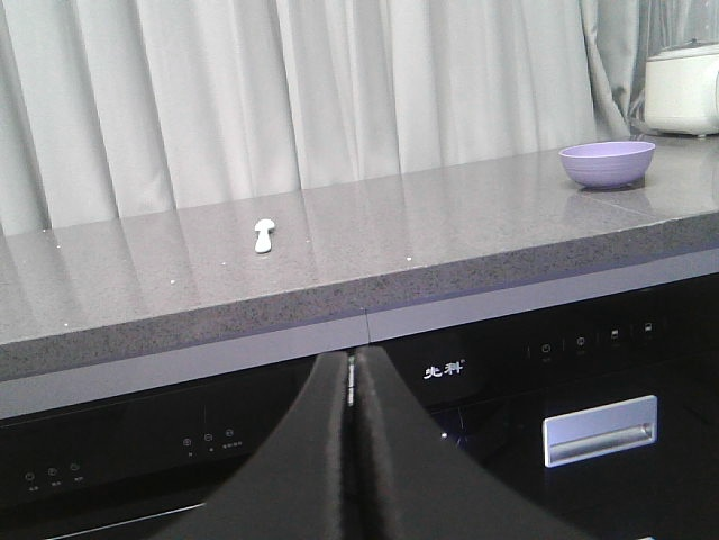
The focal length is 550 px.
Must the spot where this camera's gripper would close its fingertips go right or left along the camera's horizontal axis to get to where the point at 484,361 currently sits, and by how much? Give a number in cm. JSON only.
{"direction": "right", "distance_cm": 17.2}

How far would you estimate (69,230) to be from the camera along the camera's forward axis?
1142 millimetres

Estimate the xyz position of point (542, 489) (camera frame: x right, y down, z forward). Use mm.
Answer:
(265, 331, 772)

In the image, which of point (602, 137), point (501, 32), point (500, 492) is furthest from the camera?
point (602, 137)

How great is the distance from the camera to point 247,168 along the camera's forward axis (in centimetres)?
121.5

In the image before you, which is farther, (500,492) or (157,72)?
(157,72)

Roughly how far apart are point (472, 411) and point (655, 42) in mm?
1035

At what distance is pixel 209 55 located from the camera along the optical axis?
114.7 cm

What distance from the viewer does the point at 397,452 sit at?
7.9 cm

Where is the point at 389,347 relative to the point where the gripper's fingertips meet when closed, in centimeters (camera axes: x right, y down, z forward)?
(5.0, 9.0, 55.6)

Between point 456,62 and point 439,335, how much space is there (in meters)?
0.77

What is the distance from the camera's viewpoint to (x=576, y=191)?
0.86 m

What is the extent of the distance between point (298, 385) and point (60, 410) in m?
0.26

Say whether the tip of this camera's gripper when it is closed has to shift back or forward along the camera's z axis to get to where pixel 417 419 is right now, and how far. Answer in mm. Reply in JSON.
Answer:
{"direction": "back", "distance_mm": 32}

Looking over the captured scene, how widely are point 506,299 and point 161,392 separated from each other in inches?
16.55

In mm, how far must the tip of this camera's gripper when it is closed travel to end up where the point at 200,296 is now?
554

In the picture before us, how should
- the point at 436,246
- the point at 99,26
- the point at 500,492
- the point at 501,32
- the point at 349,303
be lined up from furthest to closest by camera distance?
the point at 501,32
the point at 99,26
the point at 436,246
the point at 349,303
the point at 500,492

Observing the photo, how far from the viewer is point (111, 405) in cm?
63.3

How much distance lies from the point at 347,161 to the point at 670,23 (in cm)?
79.3

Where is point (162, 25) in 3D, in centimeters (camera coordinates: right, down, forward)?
(-36.7, -43.9, 110.8)

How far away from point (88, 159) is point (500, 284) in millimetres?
900

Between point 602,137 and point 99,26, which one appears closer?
point 99,26

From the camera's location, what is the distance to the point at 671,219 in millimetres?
677

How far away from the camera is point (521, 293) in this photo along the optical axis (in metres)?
0.68

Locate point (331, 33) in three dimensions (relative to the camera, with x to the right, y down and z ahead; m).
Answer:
(-0.034, -0.450, 1.173)

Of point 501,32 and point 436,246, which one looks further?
point 501,32

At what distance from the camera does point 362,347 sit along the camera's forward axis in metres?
0.67
